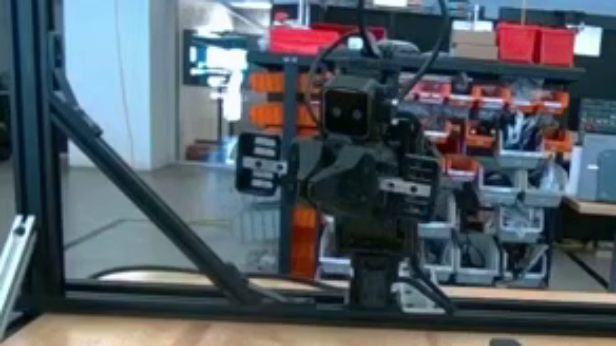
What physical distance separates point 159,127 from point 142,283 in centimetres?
446.8

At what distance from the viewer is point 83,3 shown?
522.8 cm

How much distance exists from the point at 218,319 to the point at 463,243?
1720mm

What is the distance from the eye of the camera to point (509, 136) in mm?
2264

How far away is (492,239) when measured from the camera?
7.548 feet

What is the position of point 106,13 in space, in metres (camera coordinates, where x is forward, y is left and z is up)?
(5.203, 1.359, 1.086)

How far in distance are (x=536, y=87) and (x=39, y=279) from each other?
188.2cm

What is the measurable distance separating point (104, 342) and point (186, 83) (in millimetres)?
4619

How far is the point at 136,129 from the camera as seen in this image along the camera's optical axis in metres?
5.205

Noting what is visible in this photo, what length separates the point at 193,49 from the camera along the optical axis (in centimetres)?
517.8

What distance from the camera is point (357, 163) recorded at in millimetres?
570

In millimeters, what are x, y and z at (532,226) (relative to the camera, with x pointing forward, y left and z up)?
(2223, -756, -178)

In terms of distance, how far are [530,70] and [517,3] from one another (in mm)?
2745

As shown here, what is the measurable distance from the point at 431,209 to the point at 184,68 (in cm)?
476.8

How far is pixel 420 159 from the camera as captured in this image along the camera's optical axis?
0.591 metres

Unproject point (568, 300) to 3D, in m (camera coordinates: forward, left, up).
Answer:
(0.813, -0.326, -0.158)

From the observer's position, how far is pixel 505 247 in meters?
2.308

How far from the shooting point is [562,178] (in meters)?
2.243
